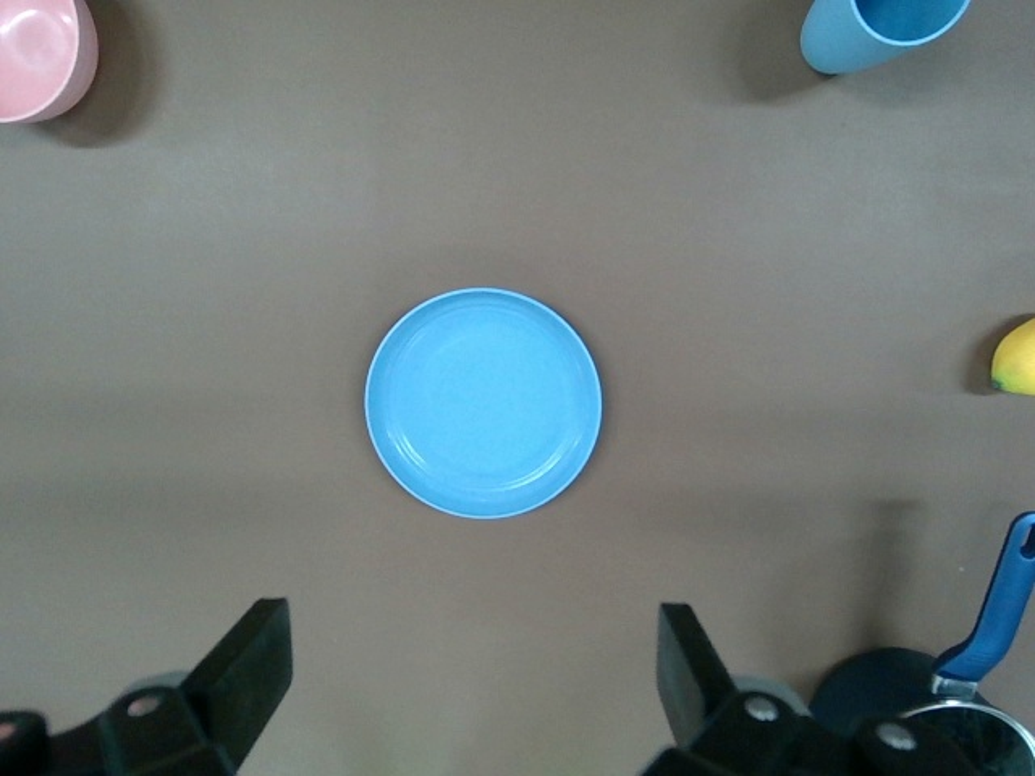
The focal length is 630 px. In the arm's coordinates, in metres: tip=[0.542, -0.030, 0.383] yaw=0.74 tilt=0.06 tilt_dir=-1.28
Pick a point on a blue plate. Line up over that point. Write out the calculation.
Blue plate: pixel (482, 387)
Going straight down, the gripper lands at: (515, 386)
Offset right in the picture: about -0.028 m
Offset up in the picture: about -0.001 m
Picture right, in the arm's axes = (cos(yaw), sin(yaw)) = (cos(0.74), sin(0.74)) = (0.738, 0.674)
Picture up, in the arm's axes = (-sin(yaw), cos(yaw)) = (-0.674, 0.738)
Move = offset right * picture right + offset up * picture up = -0.028 * (0.738, 0.674) + (-0.001) * (-0.674, 0.738) = (-0.020, -0.020) m
Goal = tip + move = (0.542, -0.030) + (-0.020, -0.020) = (0.522, -0.050) m
Distance to move = sqrt((-0.020)^2 + (-0.020)^2) = 0.028 m
Lined up before moving (within 0.02 m)? 0.028 >= 0.02, so no
